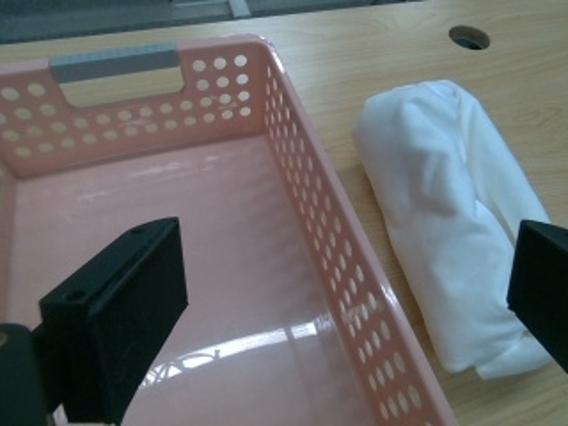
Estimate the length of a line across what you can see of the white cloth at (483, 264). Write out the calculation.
True size: about 18.3 cm
Opposite edges: (410, 85), (526, 369)
Apparent size = sqrt((526 - 410)^2 + (369 - 85)^2) = 307 px
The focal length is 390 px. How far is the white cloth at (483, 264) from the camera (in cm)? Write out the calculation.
Distance = focal length * true size / apparent size = 390 * 18.3 / 307 = 23.2 cm
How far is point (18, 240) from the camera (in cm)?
25.9
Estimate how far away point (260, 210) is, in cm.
29.0
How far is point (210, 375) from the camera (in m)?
0.226
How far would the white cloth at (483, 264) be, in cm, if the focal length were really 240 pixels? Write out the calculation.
Distance = focal length * true size / apparent size = 240 * 18.3 / 307 = 14.3 cm
